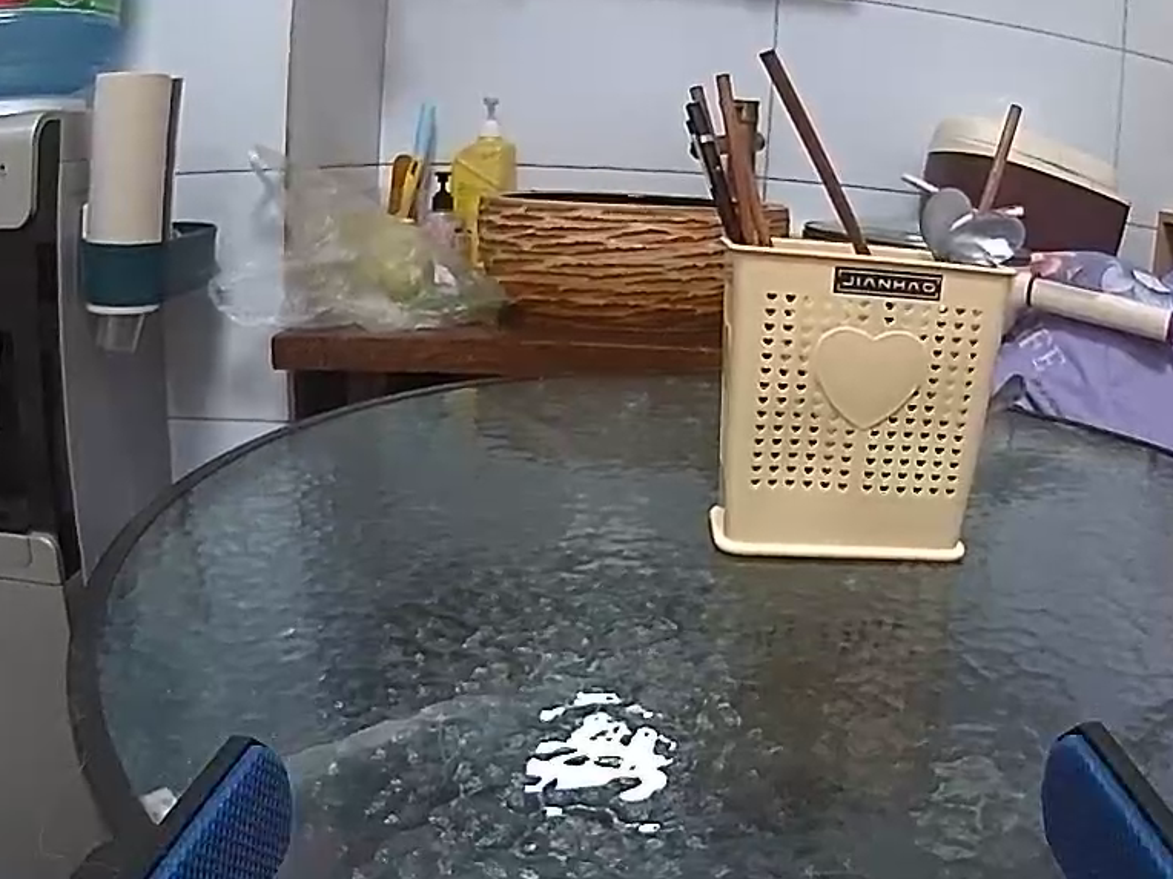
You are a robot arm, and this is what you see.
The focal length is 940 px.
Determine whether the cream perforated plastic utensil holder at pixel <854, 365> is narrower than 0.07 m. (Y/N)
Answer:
N
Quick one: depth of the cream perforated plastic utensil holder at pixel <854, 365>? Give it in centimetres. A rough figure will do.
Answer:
45
